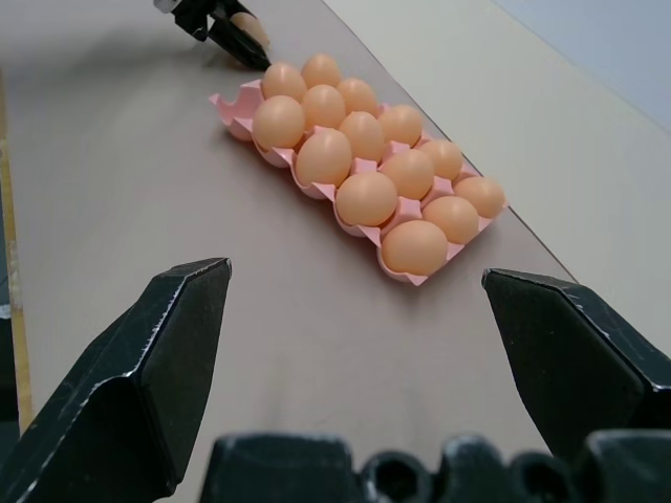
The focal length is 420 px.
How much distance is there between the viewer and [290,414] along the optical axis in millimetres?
220

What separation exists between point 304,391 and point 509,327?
16.0 centimetres

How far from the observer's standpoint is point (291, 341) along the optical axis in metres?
0.25

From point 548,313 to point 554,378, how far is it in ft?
0.04

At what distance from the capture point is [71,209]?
27.6 centimetres

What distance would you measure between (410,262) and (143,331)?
0.22 metres

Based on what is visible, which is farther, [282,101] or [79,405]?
[282,101]

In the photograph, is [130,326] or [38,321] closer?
[130,326]

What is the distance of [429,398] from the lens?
24.2cm

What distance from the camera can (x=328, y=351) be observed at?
248mm

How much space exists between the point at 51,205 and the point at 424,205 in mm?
259

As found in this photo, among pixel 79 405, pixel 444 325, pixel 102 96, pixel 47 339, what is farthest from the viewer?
pixel 102 96

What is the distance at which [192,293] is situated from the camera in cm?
7.6

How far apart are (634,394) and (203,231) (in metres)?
0.26

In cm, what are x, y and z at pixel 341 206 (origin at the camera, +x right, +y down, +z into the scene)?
(0.7, -2.9, 28.1)

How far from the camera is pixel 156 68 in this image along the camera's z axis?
0.40 metres

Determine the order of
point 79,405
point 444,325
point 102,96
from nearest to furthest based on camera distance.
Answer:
point 79,405
point 444,325
point 102,96

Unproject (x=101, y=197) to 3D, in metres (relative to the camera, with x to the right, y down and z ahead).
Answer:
(-0.159, -0.036, 0.286)

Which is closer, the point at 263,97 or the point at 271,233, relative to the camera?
the point at 271,233

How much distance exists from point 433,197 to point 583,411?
26.1 centimetres

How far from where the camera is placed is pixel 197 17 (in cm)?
39.1

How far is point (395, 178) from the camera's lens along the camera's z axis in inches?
12.05

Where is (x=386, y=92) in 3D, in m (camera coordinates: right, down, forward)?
(0.063, -0.175, 0.463)
